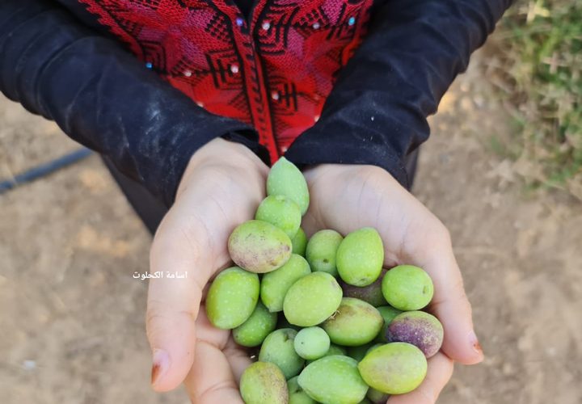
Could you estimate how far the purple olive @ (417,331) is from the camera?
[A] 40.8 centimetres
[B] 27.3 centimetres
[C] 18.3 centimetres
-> A
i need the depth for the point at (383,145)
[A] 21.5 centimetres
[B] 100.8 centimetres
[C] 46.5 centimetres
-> C
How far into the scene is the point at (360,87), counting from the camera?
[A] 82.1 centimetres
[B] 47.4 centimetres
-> B
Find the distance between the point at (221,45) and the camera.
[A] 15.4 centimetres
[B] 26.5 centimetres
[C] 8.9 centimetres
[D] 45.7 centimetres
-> D
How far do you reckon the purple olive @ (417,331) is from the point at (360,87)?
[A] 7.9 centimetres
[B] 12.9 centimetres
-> B
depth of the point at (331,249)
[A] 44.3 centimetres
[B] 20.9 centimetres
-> A
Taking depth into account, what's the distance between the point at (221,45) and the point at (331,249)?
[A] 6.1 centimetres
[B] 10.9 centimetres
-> B
